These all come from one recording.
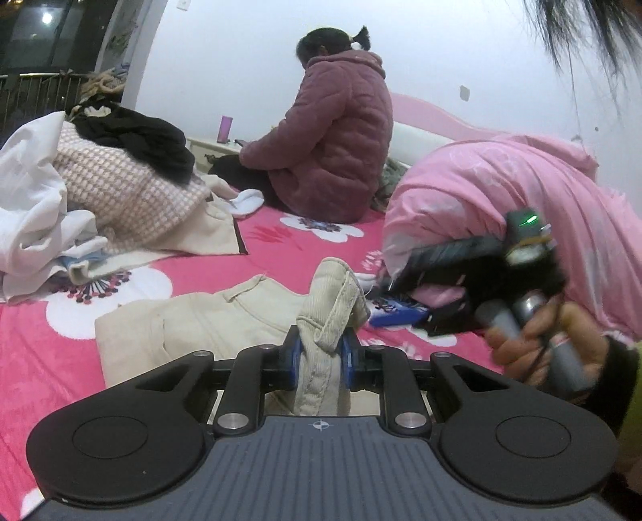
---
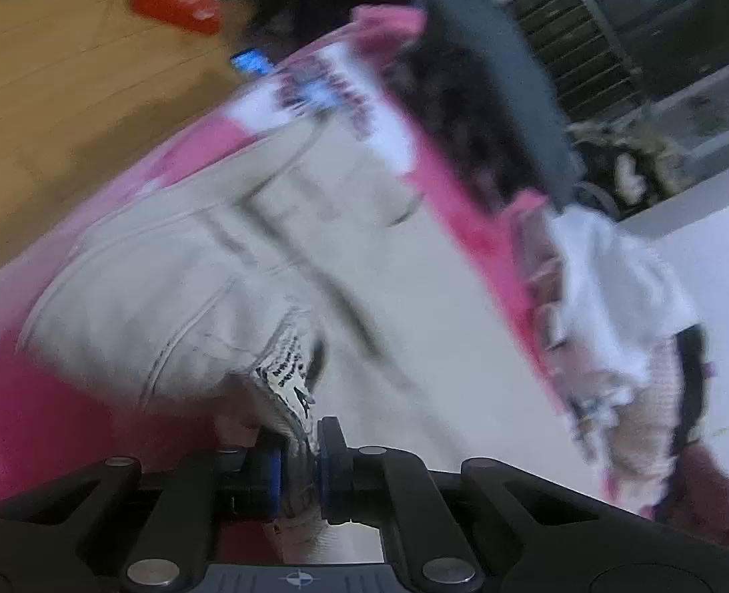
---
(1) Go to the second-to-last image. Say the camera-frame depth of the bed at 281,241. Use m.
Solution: 0.63 metres
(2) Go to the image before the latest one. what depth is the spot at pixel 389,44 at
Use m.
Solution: 1.31 metres
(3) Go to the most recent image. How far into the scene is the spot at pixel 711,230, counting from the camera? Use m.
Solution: 1.71 metres
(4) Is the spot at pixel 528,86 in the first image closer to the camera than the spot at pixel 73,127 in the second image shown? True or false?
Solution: false
